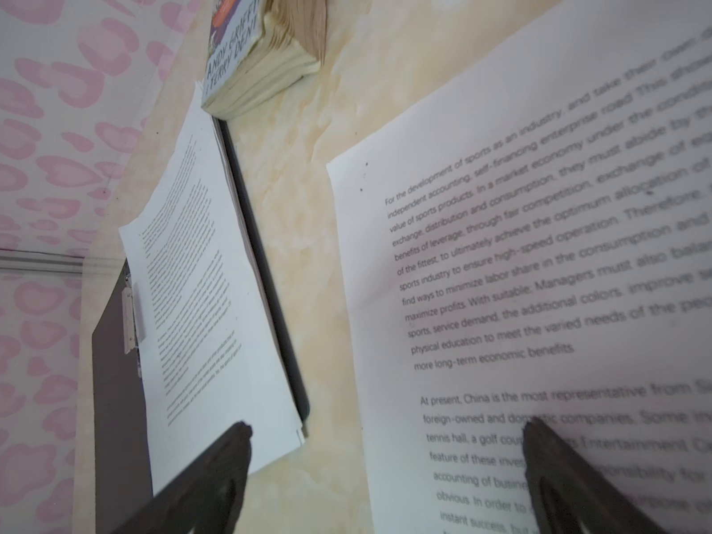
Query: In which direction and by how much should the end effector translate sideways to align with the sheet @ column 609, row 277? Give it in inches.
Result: right 2.6 in
